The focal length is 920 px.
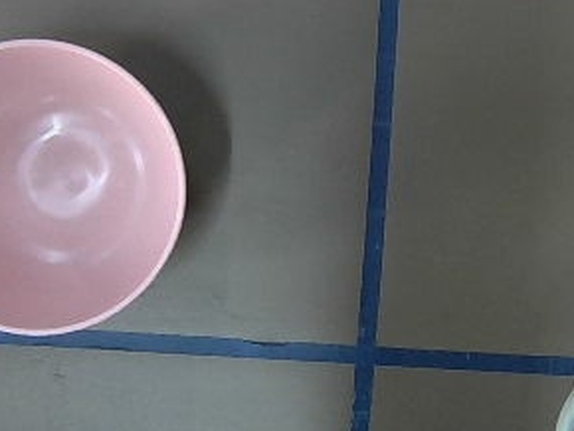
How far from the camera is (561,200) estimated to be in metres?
0.466

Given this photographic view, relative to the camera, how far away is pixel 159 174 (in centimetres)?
44.7

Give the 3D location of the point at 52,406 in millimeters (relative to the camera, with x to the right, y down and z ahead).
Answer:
(-121, 98, 491)

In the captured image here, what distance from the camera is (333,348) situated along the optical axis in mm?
480

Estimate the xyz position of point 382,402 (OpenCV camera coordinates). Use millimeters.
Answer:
(50, 98, 482)

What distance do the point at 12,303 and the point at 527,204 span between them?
0.258 metres

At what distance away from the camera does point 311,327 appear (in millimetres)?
480

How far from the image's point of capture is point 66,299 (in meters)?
0.448

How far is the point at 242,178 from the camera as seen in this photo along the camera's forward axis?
473 millimetres

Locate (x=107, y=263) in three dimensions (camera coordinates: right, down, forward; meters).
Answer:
(-0.088, 0.024, 0.461)

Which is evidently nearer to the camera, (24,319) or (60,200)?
(24,319)

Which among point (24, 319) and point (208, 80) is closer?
point (24, 319)

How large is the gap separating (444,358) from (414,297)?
36 mm

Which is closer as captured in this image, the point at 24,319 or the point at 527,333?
the point at 24,319

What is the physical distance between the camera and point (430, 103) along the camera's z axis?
0.464 meters

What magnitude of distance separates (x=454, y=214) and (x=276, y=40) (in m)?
0.128

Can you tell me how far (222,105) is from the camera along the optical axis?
18.48 inches

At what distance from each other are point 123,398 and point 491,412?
7.56 inches

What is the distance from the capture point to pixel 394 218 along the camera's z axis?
0.472 metres

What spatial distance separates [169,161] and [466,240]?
0.516 ft

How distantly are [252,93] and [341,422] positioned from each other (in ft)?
0.582
